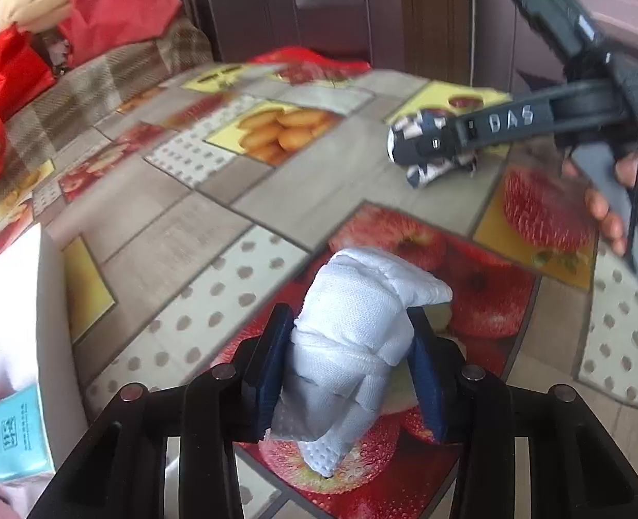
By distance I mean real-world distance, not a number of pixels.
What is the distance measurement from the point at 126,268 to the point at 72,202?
18.3cm

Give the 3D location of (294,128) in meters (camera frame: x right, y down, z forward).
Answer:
(-0.026, -0.126, 0.290)

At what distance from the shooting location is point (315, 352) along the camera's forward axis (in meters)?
0.09

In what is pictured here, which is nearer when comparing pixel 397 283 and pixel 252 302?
pixel 397 283

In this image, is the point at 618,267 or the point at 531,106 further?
the point at 618,267

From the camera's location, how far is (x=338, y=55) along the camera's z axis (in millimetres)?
669

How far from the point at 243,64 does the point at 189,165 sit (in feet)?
1.15

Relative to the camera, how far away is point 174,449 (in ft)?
0.38

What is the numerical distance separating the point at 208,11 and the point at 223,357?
82.7 cm

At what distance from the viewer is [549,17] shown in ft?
0.27

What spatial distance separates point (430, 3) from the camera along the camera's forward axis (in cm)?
34.2

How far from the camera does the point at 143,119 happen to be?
15.95 inches

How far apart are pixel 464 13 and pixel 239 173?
39.8cm

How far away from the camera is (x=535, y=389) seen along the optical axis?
109 mm

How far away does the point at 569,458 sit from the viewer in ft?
0.13

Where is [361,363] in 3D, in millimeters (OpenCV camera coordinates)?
(12, 30, 87)

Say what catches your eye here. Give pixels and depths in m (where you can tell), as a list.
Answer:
- fruit-print tablecloth (185,230): 0.218 m
- blue packet (17,432)

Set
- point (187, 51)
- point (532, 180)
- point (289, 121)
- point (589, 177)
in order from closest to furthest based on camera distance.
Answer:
point (589, 177) < point (532, 180) < point (289, 121) < point (187, 51)
